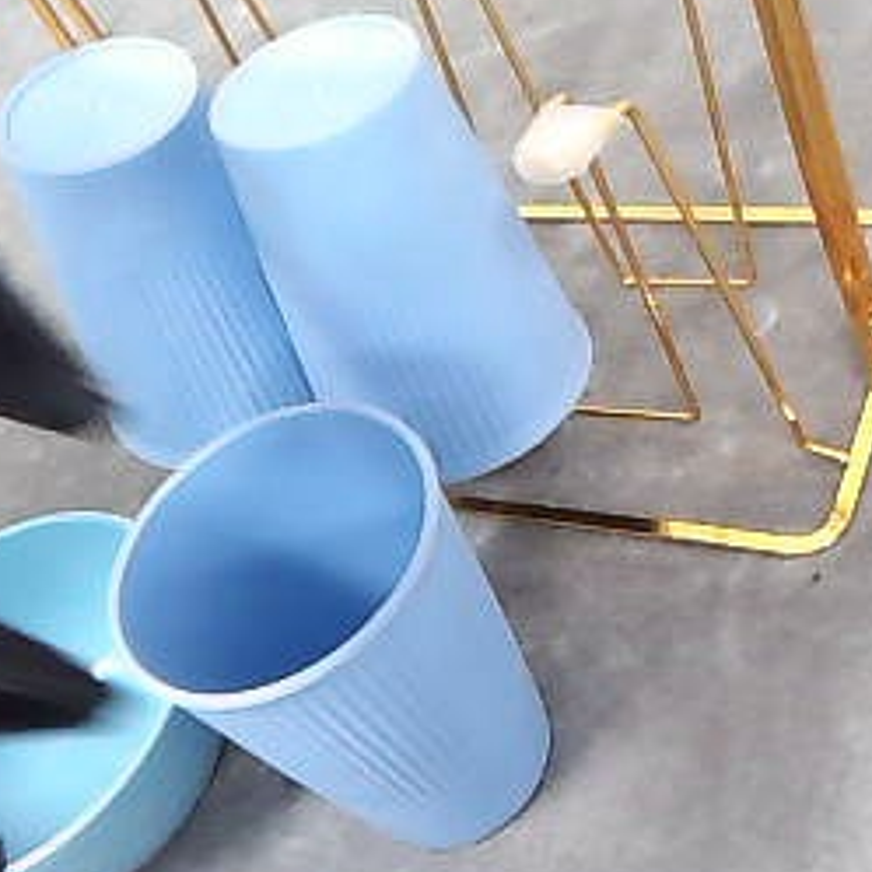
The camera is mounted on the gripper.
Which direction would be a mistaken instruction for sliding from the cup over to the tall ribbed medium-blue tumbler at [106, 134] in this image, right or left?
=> right
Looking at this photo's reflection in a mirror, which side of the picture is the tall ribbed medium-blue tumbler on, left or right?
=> right
